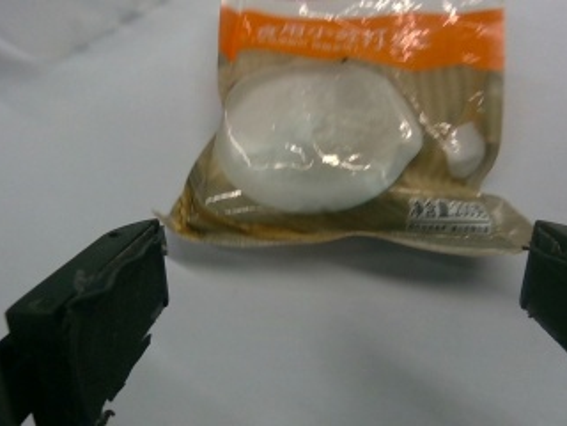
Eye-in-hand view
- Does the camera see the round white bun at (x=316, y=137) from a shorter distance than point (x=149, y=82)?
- yep
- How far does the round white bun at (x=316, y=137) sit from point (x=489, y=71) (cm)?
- 10.1 cm
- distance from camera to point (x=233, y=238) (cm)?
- 16.3 cm
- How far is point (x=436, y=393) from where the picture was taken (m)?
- 0.136 m
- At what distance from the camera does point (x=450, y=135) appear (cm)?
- 16.5 cm
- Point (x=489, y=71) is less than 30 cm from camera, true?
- yep
